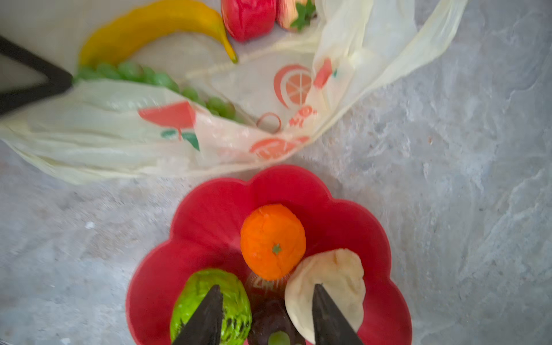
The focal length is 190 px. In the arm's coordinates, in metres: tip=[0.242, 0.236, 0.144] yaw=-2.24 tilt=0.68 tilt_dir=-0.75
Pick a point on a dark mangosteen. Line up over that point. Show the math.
Dark mangosteen: at (269, 316)
Where the gripper would land: (263, 262)
Offset right in the picture ~ 0.007 m
Offset up in the picture ~ -0.047 m
Picture right, in the arm's axes = (cos(yaw), sin(yaw)) = (cos(-2.24), sin(-2.24)) = (-0.620, -0.784)
Picture up, in the arm's axes = (-sin(yaw), cos(yaw)) = (0.784, -0.620)
Move = offset right * picture right + offset up * picture up = 0.007 * (-0.620, -0.784) + (-0.047) * (0.784, -0.620) = (-0.041, 0.024) m
New position = tip + move = (0.242, 0.236) + (-0.041, 0.024) = (0.201, 0.260) m
Length of the move = sqrt((-0.041)**2 + 0.024**2) = 0.048 m
Lined up already (within 0.02 m)? 0.048 >= 0.02, so no
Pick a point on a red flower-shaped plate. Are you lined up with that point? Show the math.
Red flower-shaped plate: at (209, 209)
Where the gripper would land: (263, 262)
Offset right in the picture ~ -0.055 m
Offset up in the picture ~ 0.044 m
Picture right, in the arm's axes = (cos(yaw), sin(yaw)) = (cos(-2.24), sin(-2.24)) = (-0.620, -0.784)
Picture up, in the arm's axes = (-sin(yaw), cos(yaw)) = (0.784, -0.620)
Move = offset right * picture right + offset up * picture up = -0.055 * (-0.620, -0.784) + 0.044 * (0.784, -0.620) = (0.069, 0.016) m
New position = tip + move = (0.242, 0.236) + (0.069, 0.016) = (0.311, 0.252) m
Length of the move = sqrt(0.069**2 + 0.016**2) = 0.071 m
Lined up (within 0.02 m)? 0.071 >= 0.02, so no
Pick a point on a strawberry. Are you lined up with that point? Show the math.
Strawberry: at (294, 13)
Where the gripper would land: (263, 262)
Offset right in the picture ~ 0.035 m
Offset up in the picture ~ 0.283 m
Picture right, in the arm's axes = (cos(yaw), sin(yaw)) = (cos(-2.24), sin(-2.24)) = (-0.620, -0.784)
Picture up, in the arm's axes = (-sin(yaw), cos(yaw)) = (0.784, -0.620)
Move = offset right * picture right + offset up * picture up = 0.035 * (-0.620, -0.784) + 0.283 * (0.784, -0.620) = (0.200, -0.203) m
New position = tip + move = (0.242, 0.236) + (0.200, -0.203) = (0.442, 0.033) m
Length of the move = sqrt(0.200**2 + (-0.203)**2) = 0.285 m
Lined up (within 0.02 m)? 0.285 >= 0.02, so no
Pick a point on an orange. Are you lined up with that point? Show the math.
Orange: at (273, 241)
Where the gripper would land: (263, 262)
Offset right in the picture ~ 0.008 m
Offset up in the picture ~ 0.017 m
Picture right, in the arm's axes = (cos(yaw), sin(yaw)) = (cos(-2.24), sin(-2.24)) = (-0.620, -0.784)
Picture up, in the arm's axes = (-sin(yaw), cos(yaw)) = (0.784, -0.620)
Move = offset right * picture right + offset up * picture up = 0.008 * (-0.620, -0.784) + 0.017 * (0.784, -0.620) = (0.008, -0.017) m
New position = tip + move = (0.242, 0.236) + (0.008, -0.017) = (0.250, 0.219) m
Length of the move = sqrt(0.008**2 + (-0.017)**2) = 0.019 m
Lined up (within 0.02 m)? 0.019 < 0.02, so yes
